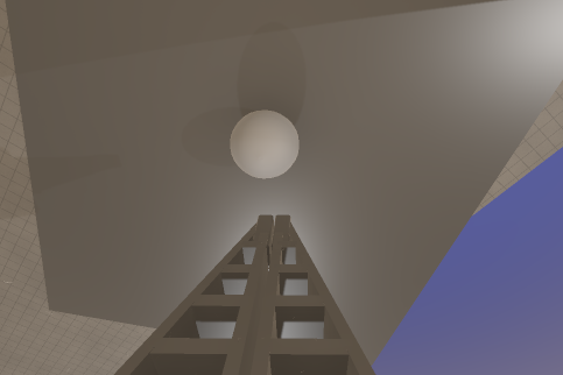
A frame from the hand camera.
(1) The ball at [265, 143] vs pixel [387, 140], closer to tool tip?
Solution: The ball at [265, 143]
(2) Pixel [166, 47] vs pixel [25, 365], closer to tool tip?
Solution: Pixel [166, 47]
